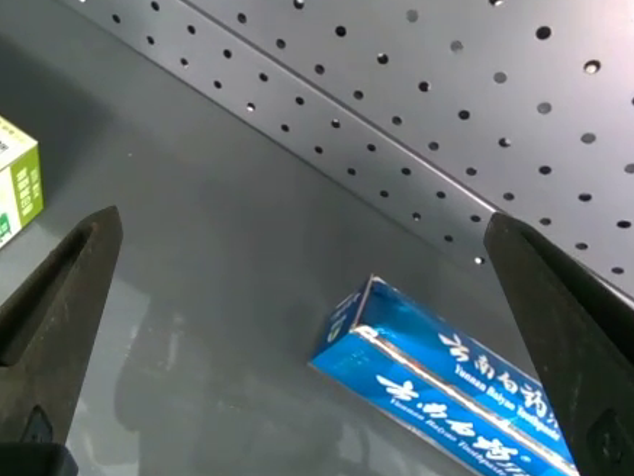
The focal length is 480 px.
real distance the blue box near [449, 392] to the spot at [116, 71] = 25.6 cm
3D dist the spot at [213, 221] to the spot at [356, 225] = 9.1 cm
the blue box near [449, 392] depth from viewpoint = 20.8 cm
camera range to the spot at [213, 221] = 26.0 cm
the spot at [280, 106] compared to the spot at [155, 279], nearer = the spot at [155, 279]
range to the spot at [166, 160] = 26.4 cm
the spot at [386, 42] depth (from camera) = 23.4 cm
